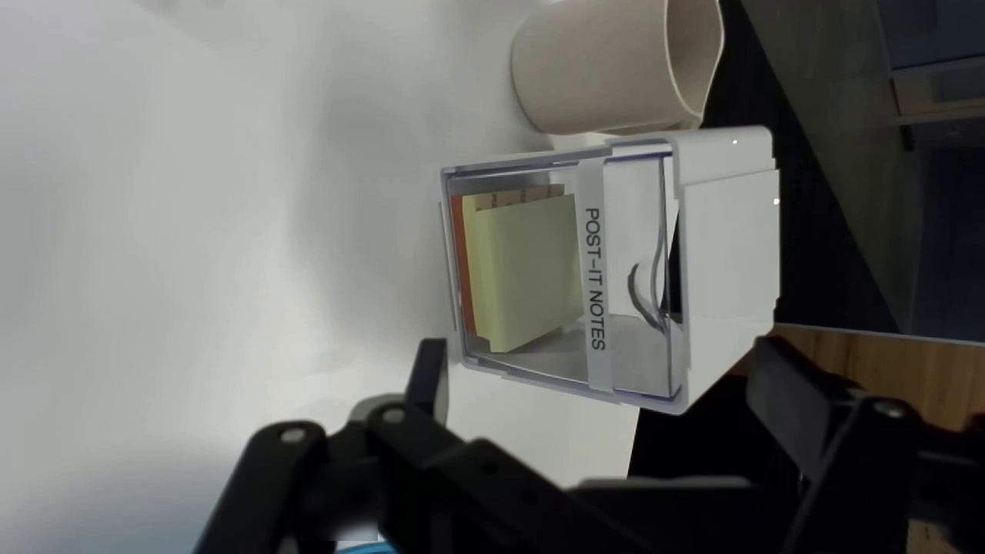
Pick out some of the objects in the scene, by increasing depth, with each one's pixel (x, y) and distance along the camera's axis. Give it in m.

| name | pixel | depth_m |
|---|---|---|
| clear plastic box | [639, 270] | 0.235 |
| beige cup | [620, 67] | 0.295 |
| yellow sticky note pad | [523, 258] | 0.309 |

